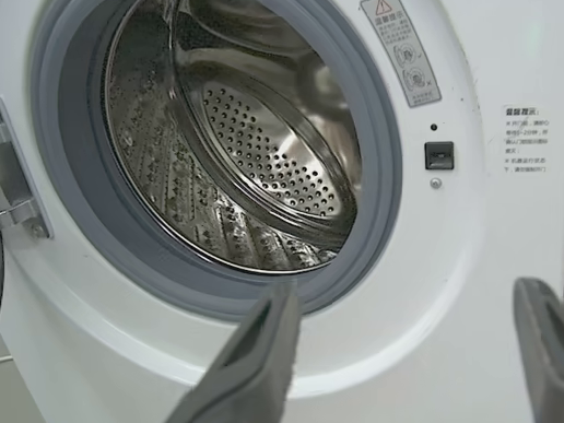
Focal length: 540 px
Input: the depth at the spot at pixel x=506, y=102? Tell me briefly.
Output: Close to 357 mm.
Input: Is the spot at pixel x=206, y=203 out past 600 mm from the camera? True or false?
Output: true
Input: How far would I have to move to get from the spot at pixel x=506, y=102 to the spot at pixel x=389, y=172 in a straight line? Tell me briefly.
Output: About 110 mm apart.
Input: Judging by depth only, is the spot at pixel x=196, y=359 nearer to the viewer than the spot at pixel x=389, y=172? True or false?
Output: false
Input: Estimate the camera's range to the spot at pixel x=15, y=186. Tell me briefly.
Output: Maybe 586 mm.
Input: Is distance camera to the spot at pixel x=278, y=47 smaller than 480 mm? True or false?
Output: false
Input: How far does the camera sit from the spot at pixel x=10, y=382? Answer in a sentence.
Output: It's 1131 mm away.
